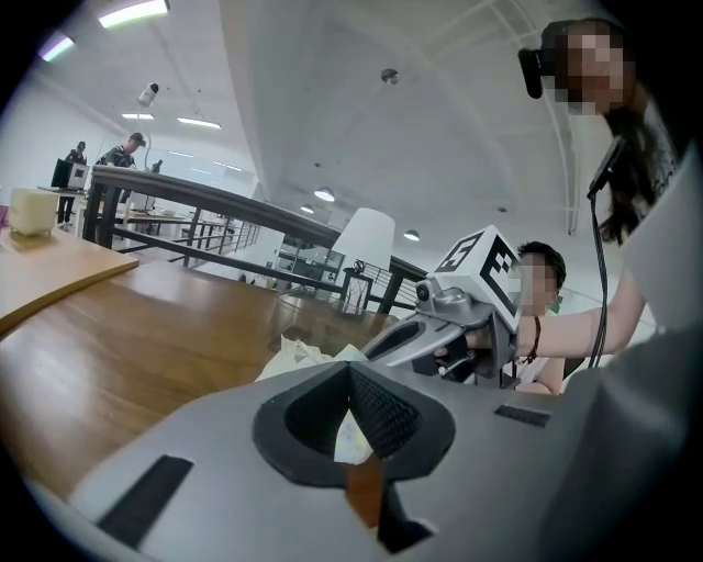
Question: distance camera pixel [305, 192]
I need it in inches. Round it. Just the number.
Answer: 209

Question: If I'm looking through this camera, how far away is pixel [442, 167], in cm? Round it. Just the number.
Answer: 249

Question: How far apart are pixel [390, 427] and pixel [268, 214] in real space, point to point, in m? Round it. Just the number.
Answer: 0.65

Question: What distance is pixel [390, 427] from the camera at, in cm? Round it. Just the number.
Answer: 7

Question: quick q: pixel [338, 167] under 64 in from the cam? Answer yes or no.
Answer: No

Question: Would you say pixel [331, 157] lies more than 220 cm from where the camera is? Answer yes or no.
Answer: Yes

